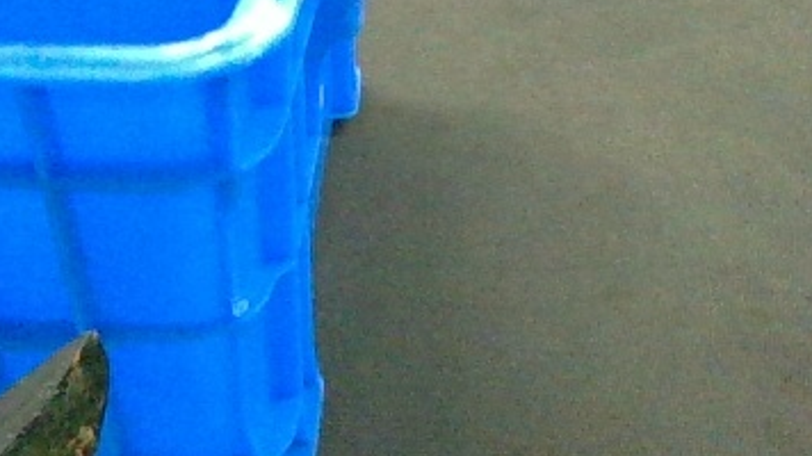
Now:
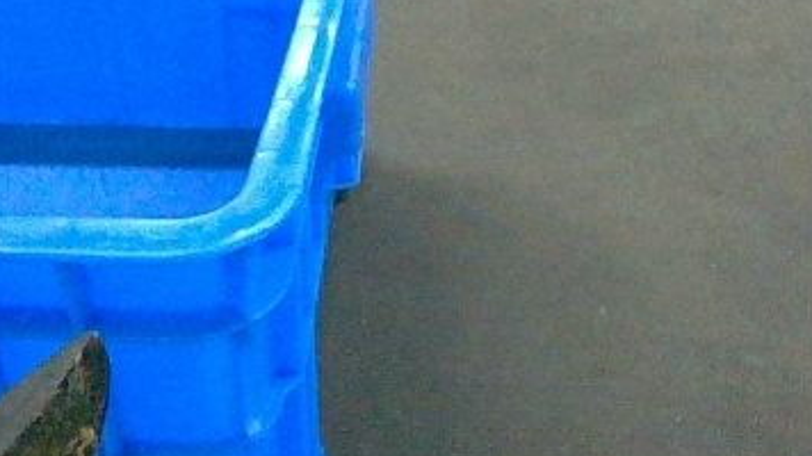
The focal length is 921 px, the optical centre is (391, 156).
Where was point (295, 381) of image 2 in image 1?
[287, 267]
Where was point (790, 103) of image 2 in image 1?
[804, 46]
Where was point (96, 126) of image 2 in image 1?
hidden
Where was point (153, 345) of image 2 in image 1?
[127, 198]
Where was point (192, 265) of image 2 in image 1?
[169, 98]
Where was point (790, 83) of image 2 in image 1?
[804, 27]
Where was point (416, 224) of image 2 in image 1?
[417, 155]
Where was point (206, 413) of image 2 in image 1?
[187, 285]
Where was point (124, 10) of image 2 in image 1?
out of view
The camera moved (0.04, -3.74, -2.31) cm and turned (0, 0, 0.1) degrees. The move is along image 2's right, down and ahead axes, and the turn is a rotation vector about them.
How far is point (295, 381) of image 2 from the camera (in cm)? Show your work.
In image 1: (287, 267)
Lens distortion: small
With the camera's turn undone = (287, 267) rotated by (0, 0, -0.1) degrees = (287, 267)
Shift in y = 267 − 381 = -114 px
Pixels from centre = 267 − 156 = 111 px
Depth = (focal length × move down − pixels from centre × move ahead) / shift = (921 × (-3.74) − 111 × (-2.31)) / (-114) = (-3444.54 − (-256.41)) / (-114) = -3188.13 / (-114) = 28.0 cm
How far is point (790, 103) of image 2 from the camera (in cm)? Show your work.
In image 1: (804, 46)
Lens distortion: small
With the camera's turn undone = (804, 46) rotated by (0, 0, -0.1) degrees = (804, 45)
Shift in y = 45 − 103 = -58 px
Pixels from centre = 45 − 156 = -111 px
Depth = (focal length × move down − pixels from centre × move ahead) / shift = (921 × (-3.74) − (-111) × (-2.31)) / (-58) = (-3444.54 − 256.41) / (-58) = -3700.95 / (-58) = 63.8 cm
